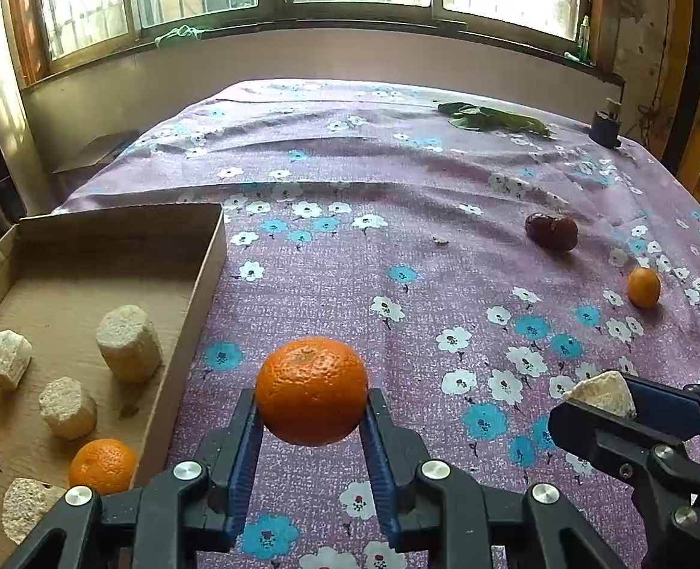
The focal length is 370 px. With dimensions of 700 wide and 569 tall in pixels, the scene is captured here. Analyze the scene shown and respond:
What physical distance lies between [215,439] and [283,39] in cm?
141.0

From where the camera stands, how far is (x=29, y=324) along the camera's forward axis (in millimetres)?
189

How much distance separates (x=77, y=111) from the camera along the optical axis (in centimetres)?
127.7

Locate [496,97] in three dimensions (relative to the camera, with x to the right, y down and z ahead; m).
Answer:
(0.554, -0.688, 1.170)

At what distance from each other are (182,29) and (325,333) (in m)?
1.463

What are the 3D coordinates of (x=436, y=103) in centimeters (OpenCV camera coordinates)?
(15.6, -31.5, 58.1)

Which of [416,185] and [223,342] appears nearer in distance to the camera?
[223,342]

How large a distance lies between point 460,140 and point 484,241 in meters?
0.236

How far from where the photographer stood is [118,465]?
0.361ft

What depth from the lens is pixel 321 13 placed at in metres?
1.150

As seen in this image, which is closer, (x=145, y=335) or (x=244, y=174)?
(x=145, y=335)

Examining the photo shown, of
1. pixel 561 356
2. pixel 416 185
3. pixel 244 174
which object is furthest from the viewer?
pixel 244 174

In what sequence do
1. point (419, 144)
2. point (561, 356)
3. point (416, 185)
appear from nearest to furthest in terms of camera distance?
1. point (561, 356)
2. point (416, 185)
3. point (419, 144)

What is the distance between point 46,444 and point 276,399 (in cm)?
14.9

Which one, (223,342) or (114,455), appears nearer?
(114,455)

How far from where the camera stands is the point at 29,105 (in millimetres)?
1194

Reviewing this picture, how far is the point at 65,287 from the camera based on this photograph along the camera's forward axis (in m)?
0.218

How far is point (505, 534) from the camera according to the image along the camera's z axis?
0.207 ft

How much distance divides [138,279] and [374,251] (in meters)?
0.170

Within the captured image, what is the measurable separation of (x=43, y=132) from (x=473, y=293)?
213.8 centimetres

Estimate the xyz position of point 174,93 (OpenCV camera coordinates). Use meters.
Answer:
(-0.703, -0.809, 1.266)

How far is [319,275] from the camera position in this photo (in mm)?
251

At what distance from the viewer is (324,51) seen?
1.145 meters
